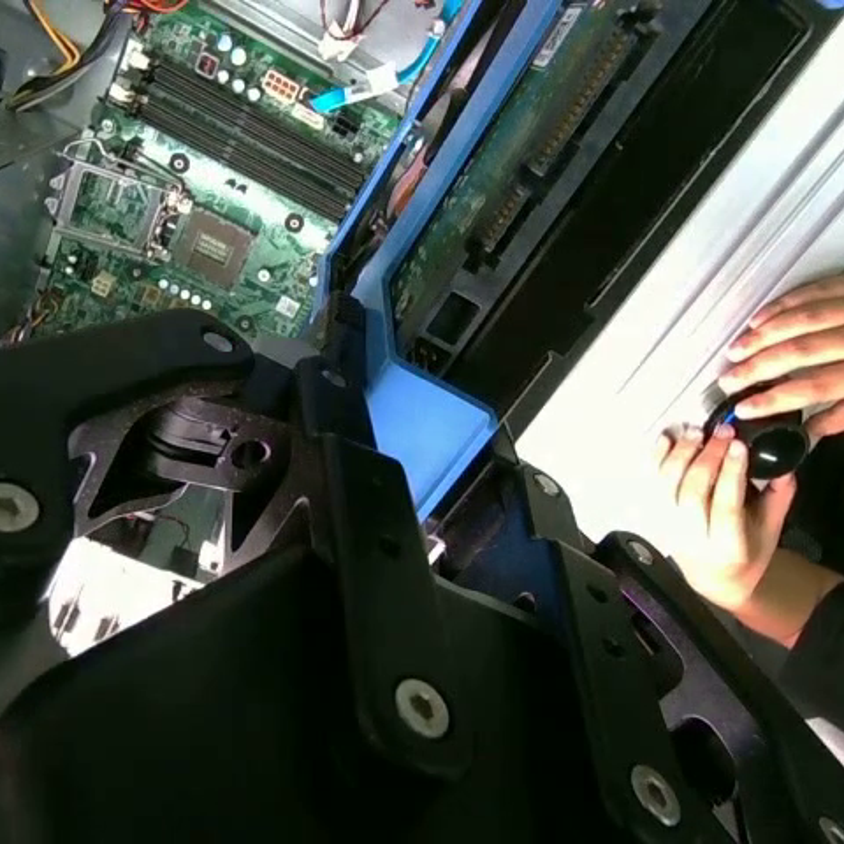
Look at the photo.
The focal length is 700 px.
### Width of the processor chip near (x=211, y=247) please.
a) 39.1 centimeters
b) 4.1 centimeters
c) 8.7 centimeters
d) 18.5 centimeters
b

